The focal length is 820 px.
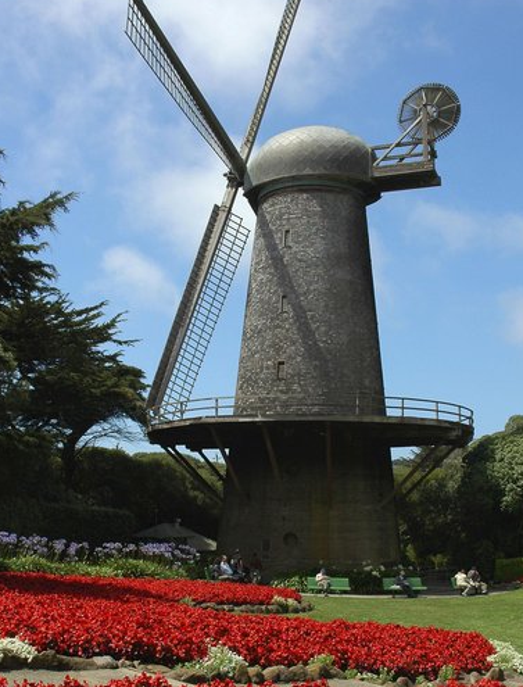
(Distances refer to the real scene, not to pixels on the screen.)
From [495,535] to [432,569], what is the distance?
3542mm

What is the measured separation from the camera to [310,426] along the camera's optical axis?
81.2 ft

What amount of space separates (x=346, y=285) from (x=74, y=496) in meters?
15.4

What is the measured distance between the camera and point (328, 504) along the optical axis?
81.9ft

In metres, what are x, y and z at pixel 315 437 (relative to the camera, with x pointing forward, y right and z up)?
(25.51, 1.68, -2.93)

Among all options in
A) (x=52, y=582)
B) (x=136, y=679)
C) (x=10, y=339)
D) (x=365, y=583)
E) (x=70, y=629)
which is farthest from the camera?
(x=10, y=339)

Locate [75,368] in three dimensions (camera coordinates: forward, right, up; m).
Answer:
(35.45, -8.02, -1.07)

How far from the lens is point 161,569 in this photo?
22889 mm

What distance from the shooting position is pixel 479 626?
48.7 ft

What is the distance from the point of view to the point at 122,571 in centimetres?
2177

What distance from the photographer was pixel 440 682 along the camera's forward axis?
8710mm

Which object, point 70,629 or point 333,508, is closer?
point 70,629

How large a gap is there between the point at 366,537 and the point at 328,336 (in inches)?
250

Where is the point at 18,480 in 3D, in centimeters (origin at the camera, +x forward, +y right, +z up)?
(2449, -721, -408)

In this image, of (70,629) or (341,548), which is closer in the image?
(70,629)

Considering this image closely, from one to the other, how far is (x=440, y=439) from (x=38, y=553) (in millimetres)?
12680

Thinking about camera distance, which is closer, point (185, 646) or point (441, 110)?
point (185, 646)

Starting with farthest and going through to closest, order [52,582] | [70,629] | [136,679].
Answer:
[52,582], [70,629], [136,679]

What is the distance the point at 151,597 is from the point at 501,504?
2080 centimetres

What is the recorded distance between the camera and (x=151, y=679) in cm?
648

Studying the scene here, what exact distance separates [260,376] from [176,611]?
1521 centimetres

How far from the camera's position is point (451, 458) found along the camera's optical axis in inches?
1781

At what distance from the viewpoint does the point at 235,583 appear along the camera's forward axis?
20714 millimetres
